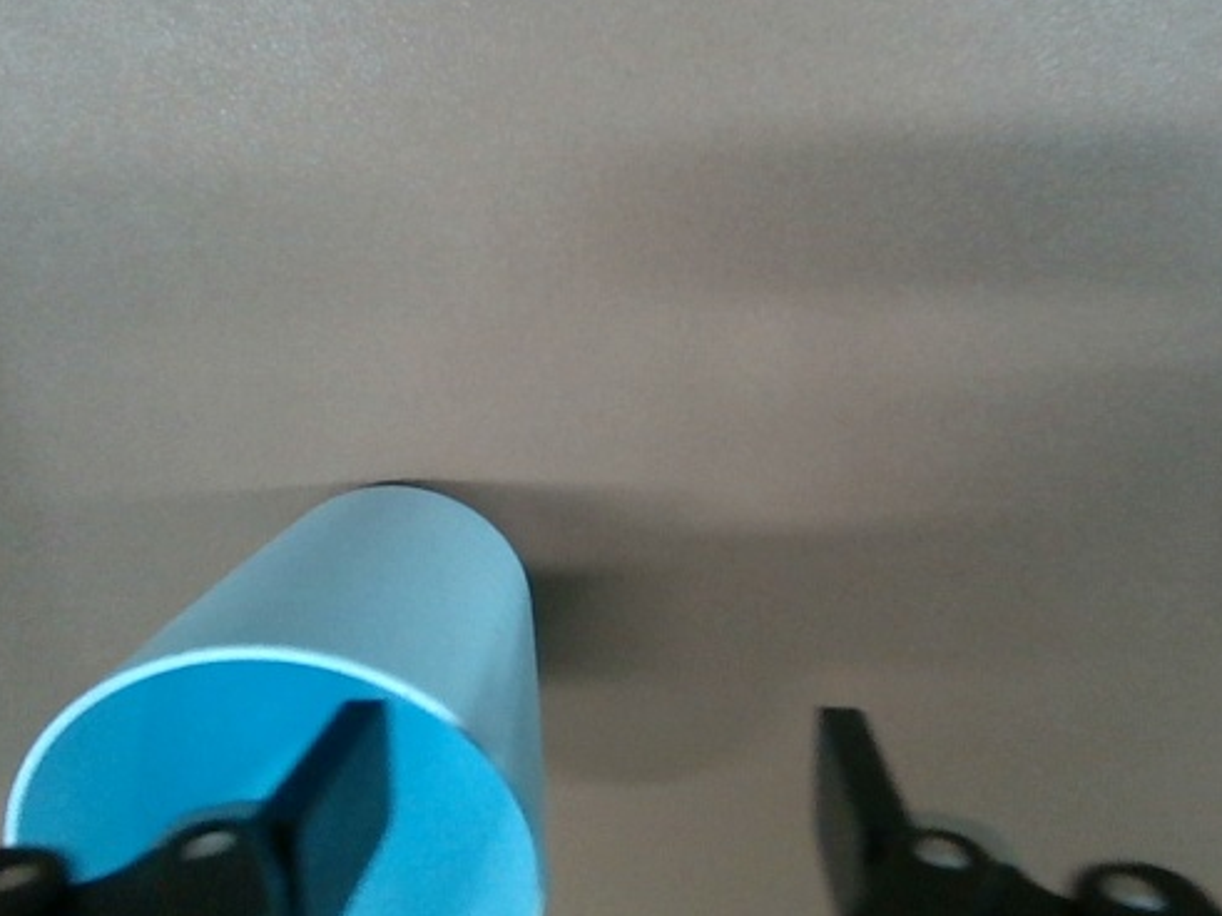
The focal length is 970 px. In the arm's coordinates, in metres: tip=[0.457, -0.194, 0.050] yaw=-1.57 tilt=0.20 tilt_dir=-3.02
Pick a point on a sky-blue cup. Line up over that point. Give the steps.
Sky-blue cup: pixel (391, 596)
Where the gripper would land: (610, 619)
Error right in the picture ≈ -0.031 m
Error up in the picture ≈ 0.035 m
Picture right, in the arm's axes = (cos(yaw), sin(yaw)) = (cos(-1.57), sin(-1.57)) = (0.001, -1.000)
Picture up, in the arm's axes = (-sin(yaw), cos(yaw)) = (1.000, 0.001)
Move = error right × picture right + error up × picture up = -0.031 × (0.001, -1.000) + 0.035 × (1.000, 0.001) = (0.035, 0.031) m
New position = tip + move = (0.457, -0.194) + (0.035, 0.031) = (0.492, -0.163) m
Length of the move = √(0.035² + 0.031²) = 0.047 m
Lined up before moving (within 0.02 m)? 0.047 ≥ 0.02, so no
